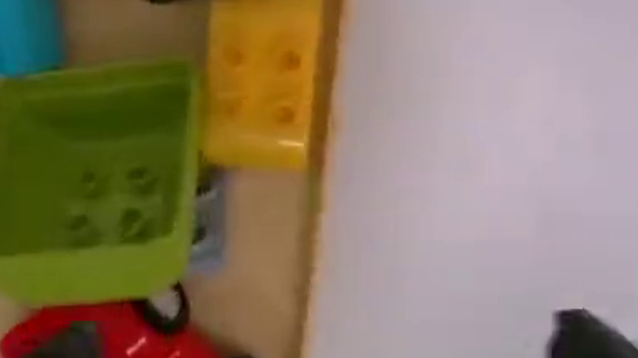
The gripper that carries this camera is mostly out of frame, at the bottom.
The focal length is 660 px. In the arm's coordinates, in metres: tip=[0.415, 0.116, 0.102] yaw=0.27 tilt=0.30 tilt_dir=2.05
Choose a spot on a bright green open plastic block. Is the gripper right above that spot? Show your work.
Bright green open plastic block: at (76, 179)
Going straight down, the gripper lands at: (354, 156)
Gap right in the image ≈ -0.080 m
Gap up in the image ≈ 0.000 m
Image right, in the arm's axes = (cos(yaw), sin(yaw)) = (cos(0.27), sin(0.27)) = (0.964, 0.267)
Image up, in the arm's axes = (-sin(yaw), cos(yaw)) = (-0.267, 0.964)
Move = gap right × image right + gap up × image up = -0.080 × (0.964, 0.267) + 0.000 × (-0.267, 0.964) = (-0.077, -0.021) m
Target = tip + move = (0.415, 0.116) + (-0.077, -0.021) = (0.338, 0.095) m
Distance to move = √((-0.077)² + (-0.021)²) = 0.080 m
Lined up (within 0.02 m)? 0.080 ≥ 0.02, so no
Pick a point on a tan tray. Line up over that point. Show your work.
Tan tray: at (309, 200)
Going straight down, the gripper lands at: (354, 156)
Gap right in the image ≈ -0.015 m
Gap up in the image ≈ -0.014 m
Image right, in the arm's axes = (cos(yaw), sin(yaw)) = (cos(0.27), sin(0.27)) = (0.964, 0.267)
Image up, in the arm's axes = (-sin(yaw), cos(yaw)) = (-0.267, 0.964)
Move = gap right × image right + gap up × image up = -0.015 × (0.964, 0.267) + (-0.014) × (-0.267, 0.964) = (-0.011, -0.018) m
Target = tip + move = (0.415, 0.116) + (-0.011, -0.018) = (0.404, 0.098) m
Distance to move = √((-0.011)² + (-0.018)²) = 0.021 m
Lined up to begin with (within 0.02 m)? 0.021 ≥ 0.02, so no
